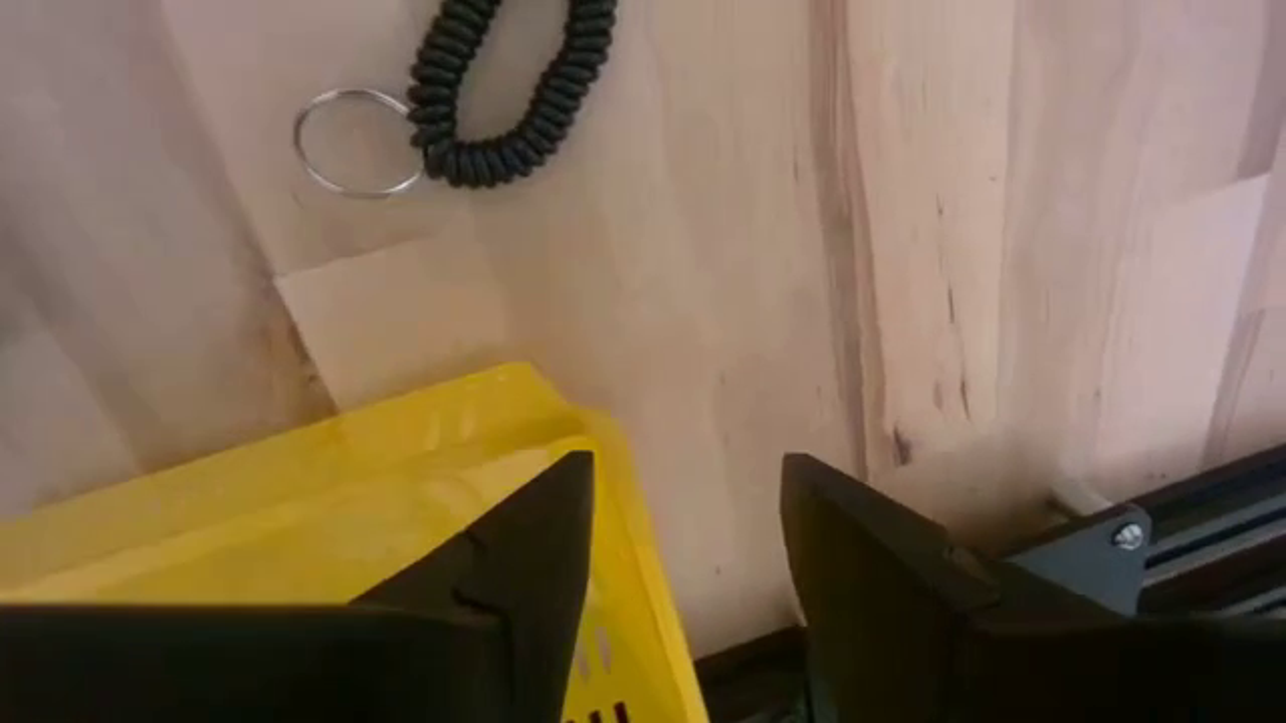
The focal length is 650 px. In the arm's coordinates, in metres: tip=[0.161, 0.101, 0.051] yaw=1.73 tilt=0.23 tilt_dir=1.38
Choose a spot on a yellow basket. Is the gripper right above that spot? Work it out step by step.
Yellow basket: at (288, 513)
Where the gripper would land: (625, 332)
Offset right in the picture: about -0.072 m
Offset up in the picture: about -0.011 m
Picture right, in the arm's axes = (cos(yaw), sin(yaw)) = (cos(1.73), sin(1.73)) = (-0.159, 0.987)
Picture up, in the arm's axes = (-sin(yaw), cos(yaw)) = (-0.987, -0.159)
Move = offset right * picture right + offset up * picture up = -0.072 * (-0.159, 0.987) + (-0.011) * (-0.987, -0.159) = (0.022, -0.069) m
New position = tip + move = (0.161, 0.101) + (0.022, -0.069) = (0.183, 0.032) m
Length of the move = sqrt(0.022^2 + (-0.069)^2) = 0.072 m
Lined up (within 0.02 m)? 0.072 >= 0.02, so no
